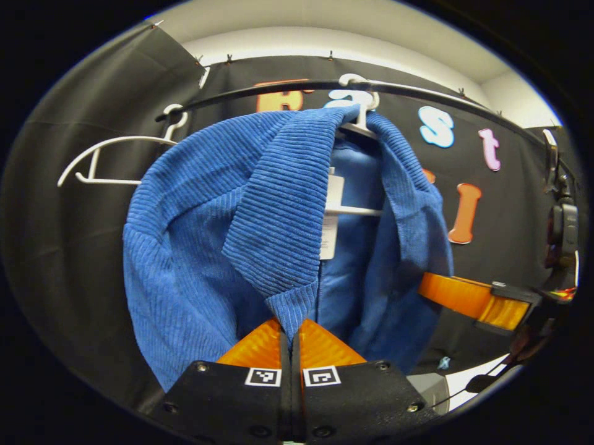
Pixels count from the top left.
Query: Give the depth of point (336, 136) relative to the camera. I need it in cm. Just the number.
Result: 19.3
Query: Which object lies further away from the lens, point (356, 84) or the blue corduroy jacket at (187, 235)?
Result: point (356, 84)
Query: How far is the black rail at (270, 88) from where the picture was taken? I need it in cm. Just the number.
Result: 22.0
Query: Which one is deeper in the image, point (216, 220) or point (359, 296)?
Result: point (359, 296)
